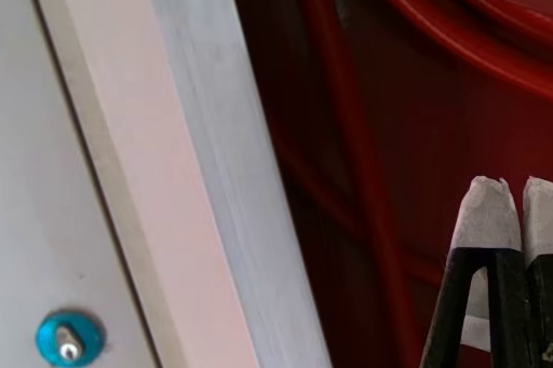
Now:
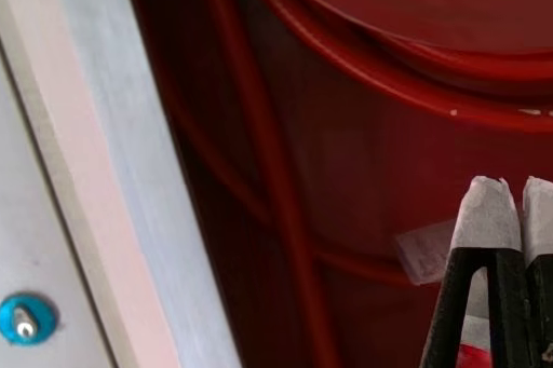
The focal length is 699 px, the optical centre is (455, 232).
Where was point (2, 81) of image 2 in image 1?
[47, 70]
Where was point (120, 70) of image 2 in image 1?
[208, 42]
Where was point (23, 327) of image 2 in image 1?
[66, 348]
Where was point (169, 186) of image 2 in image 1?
[262, 183]
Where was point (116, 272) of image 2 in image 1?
[172, 286]
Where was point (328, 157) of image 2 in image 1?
[414, 154]
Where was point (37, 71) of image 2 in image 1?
[88, 58]
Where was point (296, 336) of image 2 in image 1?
[383, 358]
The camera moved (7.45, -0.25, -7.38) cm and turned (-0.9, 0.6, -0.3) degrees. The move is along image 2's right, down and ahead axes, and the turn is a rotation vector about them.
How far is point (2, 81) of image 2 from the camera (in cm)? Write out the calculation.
In image 1: (47, 70)
Lens distortion: too large to triangulate
Depth ≈ 59.3 cm
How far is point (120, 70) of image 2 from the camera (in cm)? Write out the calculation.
In image 1: (208, 42)
Lens distortion: small
With the camera's turn undone = (208, 42) rotated by (0.9, -0.6, 0.3) degrees = (200, 28)
Parallax in x = 200 - 120 = 80 px
Pixels from centre = 200 - 455 = -255 px
Depth = (focal length × move right - pixels from centre × move ahead) / parallax = (699 × 7.45 - (-255) × (-7.38)) / 80 = (5207.55 - 1881.9) / 80 = 3325.65 / 80 = 41.6 cm
